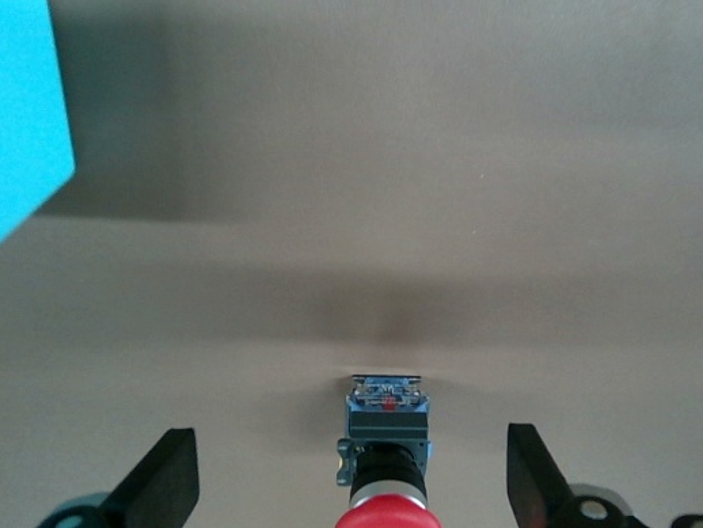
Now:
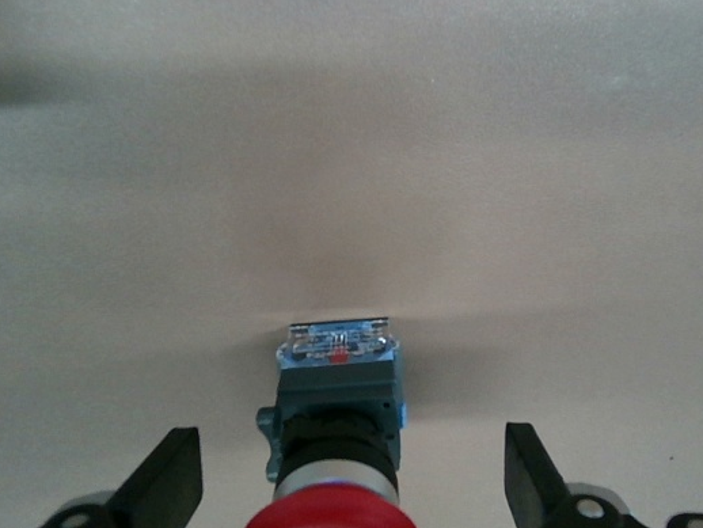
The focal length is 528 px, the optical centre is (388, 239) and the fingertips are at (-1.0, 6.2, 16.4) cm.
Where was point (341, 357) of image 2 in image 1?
[390, 406]
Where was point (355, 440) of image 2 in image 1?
[401, 467]
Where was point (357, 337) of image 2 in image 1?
[400, 390]
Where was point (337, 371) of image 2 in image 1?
[388, 417]
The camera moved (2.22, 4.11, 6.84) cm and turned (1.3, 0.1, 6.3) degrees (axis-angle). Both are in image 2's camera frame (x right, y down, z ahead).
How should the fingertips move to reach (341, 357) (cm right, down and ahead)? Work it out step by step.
Same point in image 1: (390, 406)
Lens distortion: small
With the camera's turn undone = (390, 406) rotated by (-1.3, -0.1, -6.3) degrees = (408, 418)
Shift in x = 408 - 341 = 67 px
Pixels from centre = 408 - 388 = 20 px
Depth = (focal length * move right - pixels from centre * move ahead) / shift = (528 * 2.22 - 20 * 6.84) / 67 = (1172.16 - 136.8) / 67 = 1035.36 / 67 = 15.5 cm
Right of the camera = (x - centre x) * depth / focal length = (341 - 388) * 15.5 / 528 = -1.4 cm
Down from the camera = (y - centre y) * depth / focal length = (357 - 239) * 15.5 / 528 = 3.5 cm
Offset = (right, down, depth) - fingertips = (-1.4, 3.5, 15.5) - (-1.0, 6.2, 16.4) = (-0.4, -2.7, -0.9) cm
Is that point where the fingertips would close? no
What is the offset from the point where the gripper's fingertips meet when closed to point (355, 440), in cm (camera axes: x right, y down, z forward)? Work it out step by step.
Same point in image 1: (401, 467)
Lens distortion: small
With the camera's turn undone = (401, 467) rotated by (-1.3, -0.1, -6.3) degrees = (426, 479)
Shift in x = 426 - 355 = 71 px
Pixels from centre = 426 - 388 = 38 px
Depth = (focal length * move right - pixels from centre * move ahead) / shift = (528 * 2.22 - 38 * 6.84) / 71 = (1172.16 - 259.92) / 71 = 912.24 / 71 = 12.8 cm
Right of the camera = (x - centre x) * depth / focal length = (355 - 388) * 12.8 / 528 = -0.8 cm
Down from the camera = (y - centre y) * depth / focal length = (440 - 239) * 12.8 / 528 = 4.9 cm
Offset = (right, down, depth) - fingertips = (-0.8, 4.9, 12.8) - (-1.0, 6.2, 16.4) = (0.2, -1.3, -3.6) cm
Is that point where the fingertips would close? maybe
